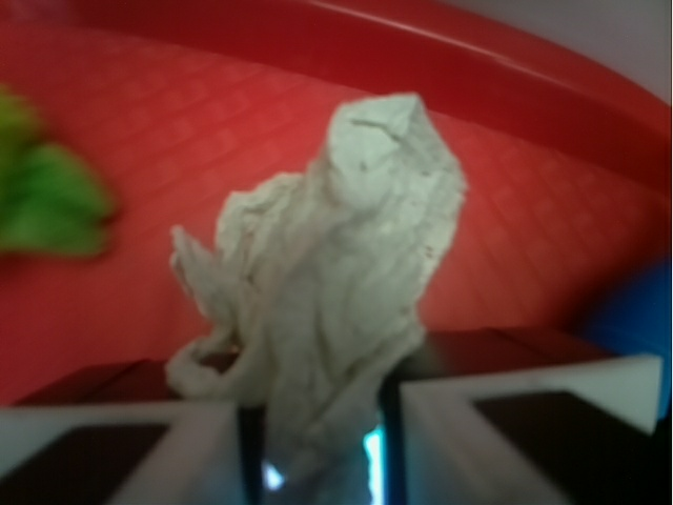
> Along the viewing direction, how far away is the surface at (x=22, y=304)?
Depth: 0.078 m.
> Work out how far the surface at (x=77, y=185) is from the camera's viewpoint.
0.081 m or so.
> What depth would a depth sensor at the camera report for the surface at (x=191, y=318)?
I'd estimate 0.081 m.
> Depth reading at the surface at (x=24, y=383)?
Maybe 0.075 m.
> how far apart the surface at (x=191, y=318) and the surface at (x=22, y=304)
I get 0.042 m.
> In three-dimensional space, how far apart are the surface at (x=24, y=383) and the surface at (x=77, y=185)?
Approximately 0.049 m.
